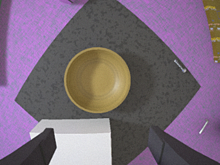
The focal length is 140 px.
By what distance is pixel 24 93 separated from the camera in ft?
0.71

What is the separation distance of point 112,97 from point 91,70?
0.05 m

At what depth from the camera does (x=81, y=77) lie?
0.21 meters

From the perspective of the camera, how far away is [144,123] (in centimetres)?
23.8

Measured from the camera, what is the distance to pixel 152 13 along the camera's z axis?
0.685 ft

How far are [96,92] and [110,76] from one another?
0.110ft

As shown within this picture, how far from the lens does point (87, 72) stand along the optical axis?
21.4 cm

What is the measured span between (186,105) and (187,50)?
0.336 feet

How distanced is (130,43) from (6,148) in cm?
34.7

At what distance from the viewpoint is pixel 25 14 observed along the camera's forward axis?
19.6 cm

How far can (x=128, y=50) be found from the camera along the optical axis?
0.711 ft

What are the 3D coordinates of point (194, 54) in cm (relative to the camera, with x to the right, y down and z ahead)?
(15.6, -5.3, 22.4)

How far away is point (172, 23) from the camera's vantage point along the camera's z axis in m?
0.21

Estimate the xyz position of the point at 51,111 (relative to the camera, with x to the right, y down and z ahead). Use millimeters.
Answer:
(-102, 50, 225)

